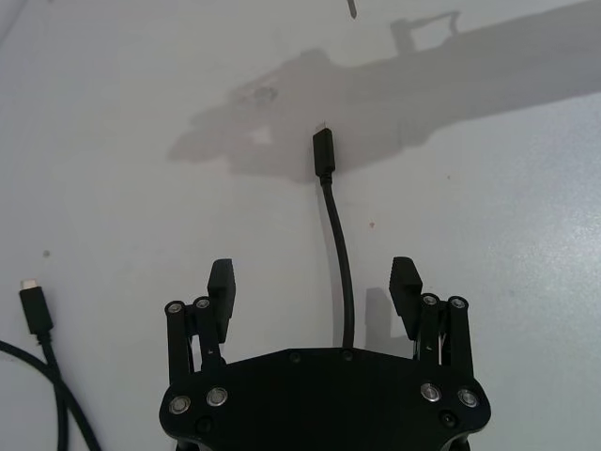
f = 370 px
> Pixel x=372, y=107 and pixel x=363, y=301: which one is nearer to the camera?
Pixel x=363, y=301.
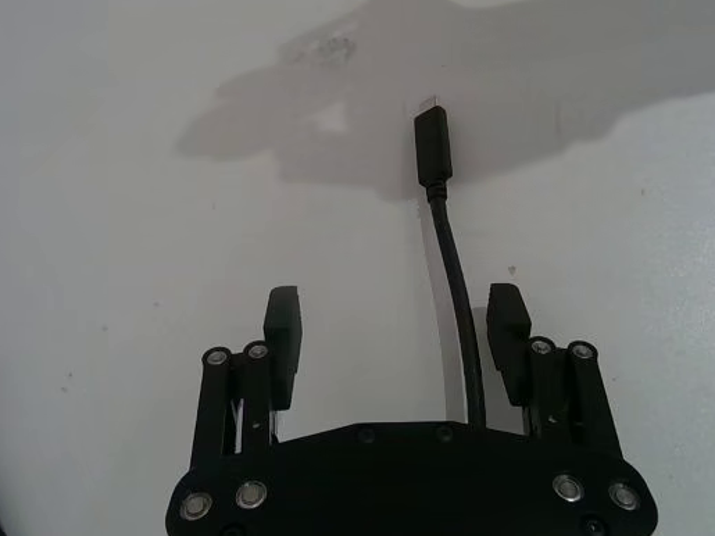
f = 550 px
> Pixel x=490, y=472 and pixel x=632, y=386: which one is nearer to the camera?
Pixel x=490, y=472.
